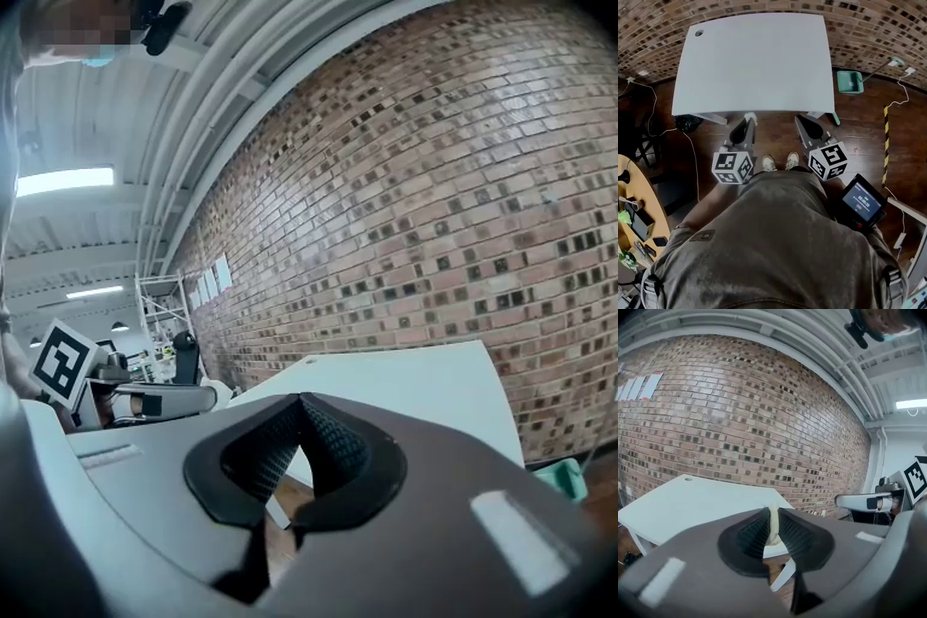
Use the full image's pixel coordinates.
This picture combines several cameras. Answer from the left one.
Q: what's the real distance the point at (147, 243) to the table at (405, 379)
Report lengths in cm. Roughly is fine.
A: 379
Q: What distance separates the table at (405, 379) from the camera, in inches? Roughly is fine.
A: 19
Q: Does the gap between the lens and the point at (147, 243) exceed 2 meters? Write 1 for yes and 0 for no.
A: 1
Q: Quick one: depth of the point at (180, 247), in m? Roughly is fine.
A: 2.26
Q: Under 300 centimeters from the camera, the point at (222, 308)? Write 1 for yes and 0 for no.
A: 1
